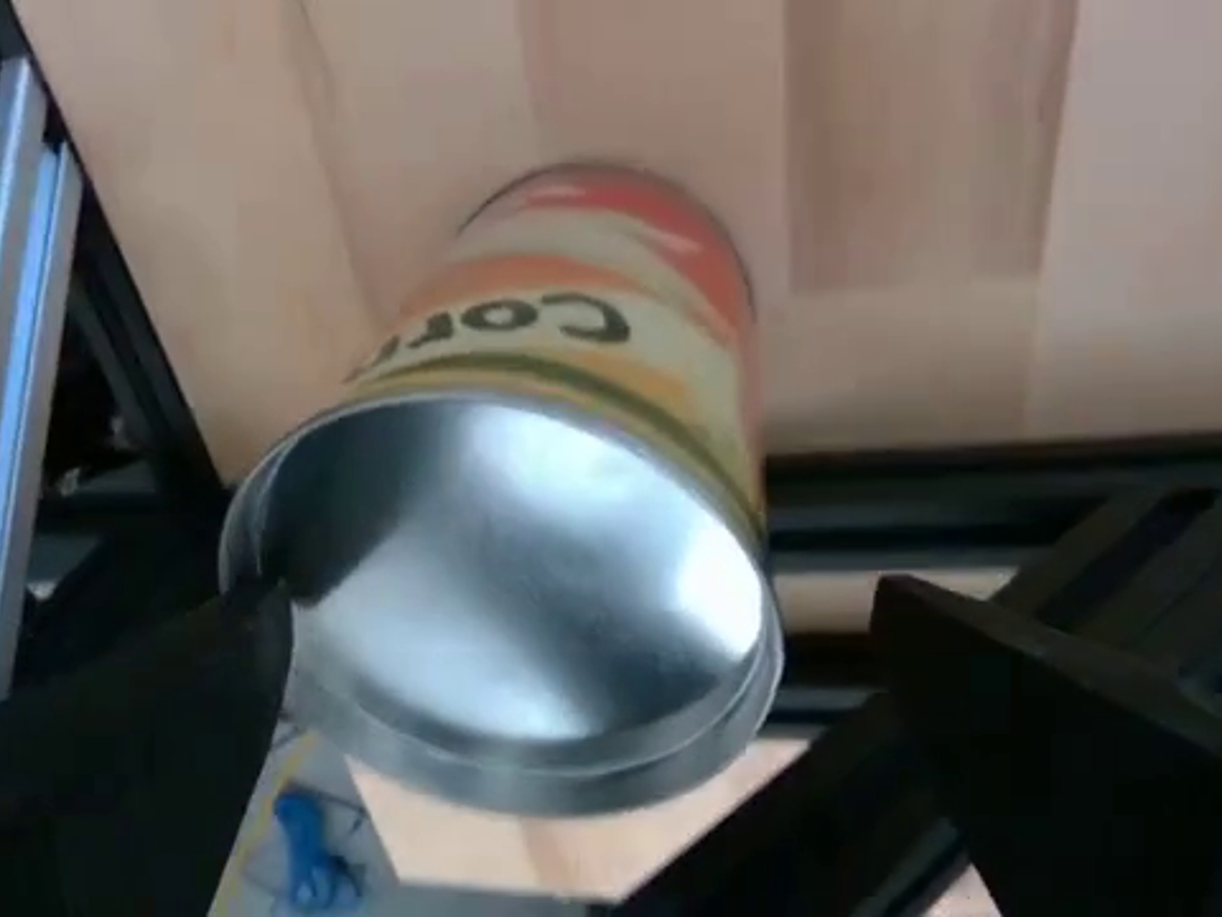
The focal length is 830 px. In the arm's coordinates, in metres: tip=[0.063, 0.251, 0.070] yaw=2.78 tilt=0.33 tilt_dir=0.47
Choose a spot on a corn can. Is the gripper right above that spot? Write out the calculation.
Corn can: at (525, 561)
Where the gripper would land: (599, 593)
Error right in the picture ≈ -0.011 m
Error up in the picture ≈ 0.003 m
Picture right, in the arm's axes = (cos(yaw), sin(yaw)) = (cos(2.78), sin(2.78)) = (-0.935, 0.354)
Picture up, in the arm's axes = (-sin(yaw), cos(yaw)) = (-0.354, -0.935)
Move = error right · picture right + error up · picture up = -0.011 · (-0.935, 0.354) + 0.003 · (-0.354, -0.935) = (0.009, -0.007) m
Goal = tip + move = (0.063, 0.251) + (0.009, -0.007) = (0.072, 0.244) m
Length of the move = √(0.009² + (-0.007)²) = 0.011 m
Lined up (within 0.02 m)? 0.011 < 0.02, so yes
